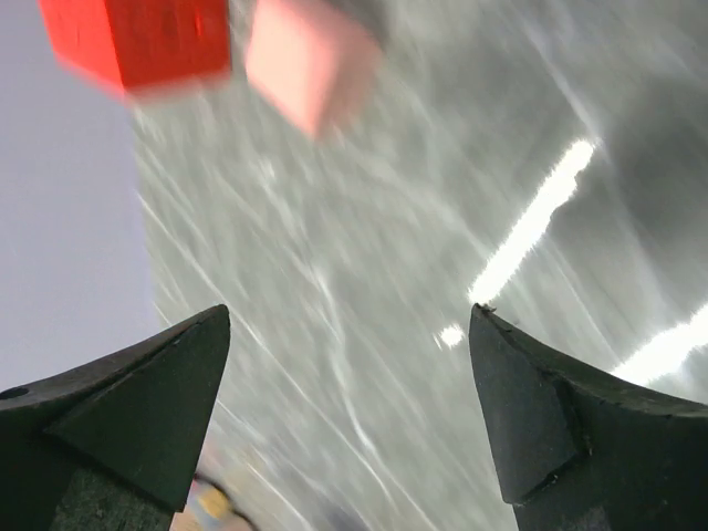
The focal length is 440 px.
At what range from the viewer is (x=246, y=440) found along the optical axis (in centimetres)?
50.3

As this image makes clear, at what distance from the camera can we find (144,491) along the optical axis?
94 mm

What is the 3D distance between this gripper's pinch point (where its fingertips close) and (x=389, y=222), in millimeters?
72

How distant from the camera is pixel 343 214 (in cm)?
22.4

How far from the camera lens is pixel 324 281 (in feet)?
0.855

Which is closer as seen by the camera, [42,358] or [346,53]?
[346,53]

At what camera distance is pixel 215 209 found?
11.81 inches

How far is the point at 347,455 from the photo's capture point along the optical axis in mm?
355

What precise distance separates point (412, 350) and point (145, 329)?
1.260 ft

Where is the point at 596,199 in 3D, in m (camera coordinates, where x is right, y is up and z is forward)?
(0.079, 0.021, 0.145)

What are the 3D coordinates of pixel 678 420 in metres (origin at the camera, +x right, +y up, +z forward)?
(0.035, -0.018, 0.048)

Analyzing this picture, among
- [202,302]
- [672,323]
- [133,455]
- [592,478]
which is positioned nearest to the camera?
[592,478]

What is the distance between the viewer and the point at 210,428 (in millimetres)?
569

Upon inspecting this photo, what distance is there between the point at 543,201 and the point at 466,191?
30 millimetres

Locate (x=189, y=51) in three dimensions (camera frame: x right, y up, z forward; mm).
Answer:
(-81, 100, 203)

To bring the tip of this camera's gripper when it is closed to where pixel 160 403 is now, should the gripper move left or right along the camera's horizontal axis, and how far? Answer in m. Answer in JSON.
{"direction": "left", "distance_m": 0.042}

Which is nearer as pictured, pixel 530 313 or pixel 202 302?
pixel 530 313

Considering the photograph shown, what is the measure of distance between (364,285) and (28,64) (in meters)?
0.235

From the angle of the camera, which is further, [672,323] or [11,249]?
[11,249]

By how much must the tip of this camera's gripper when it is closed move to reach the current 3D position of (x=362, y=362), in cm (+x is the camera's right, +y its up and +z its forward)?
(0.5, -4.5, 12.8)

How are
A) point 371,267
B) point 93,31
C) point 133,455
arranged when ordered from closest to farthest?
point 133,455
point 93,31
point 371,267

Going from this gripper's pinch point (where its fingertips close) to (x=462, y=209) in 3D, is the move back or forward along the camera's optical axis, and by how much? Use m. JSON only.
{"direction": "forward", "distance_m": 0.030}

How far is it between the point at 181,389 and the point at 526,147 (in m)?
0.133

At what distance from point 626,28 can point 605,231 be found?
62 mm

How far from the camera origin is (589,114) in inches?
5.30

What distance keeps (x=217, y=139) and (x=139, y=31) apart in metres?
0.085

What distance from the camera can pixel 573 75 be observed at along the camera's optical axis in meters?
0.132
